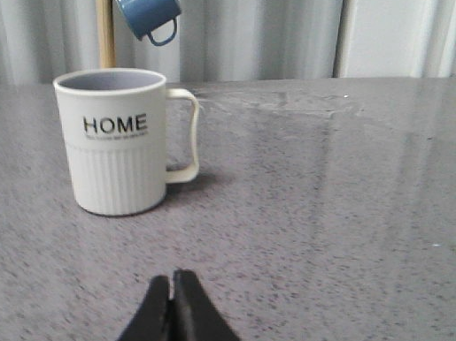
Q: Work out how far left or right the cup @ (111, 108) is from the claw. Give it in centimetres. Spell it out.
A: left by four centimetres
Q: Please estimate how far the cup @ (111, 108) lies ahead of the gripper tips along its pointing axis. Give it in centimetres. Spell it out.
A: nineteen centimetres
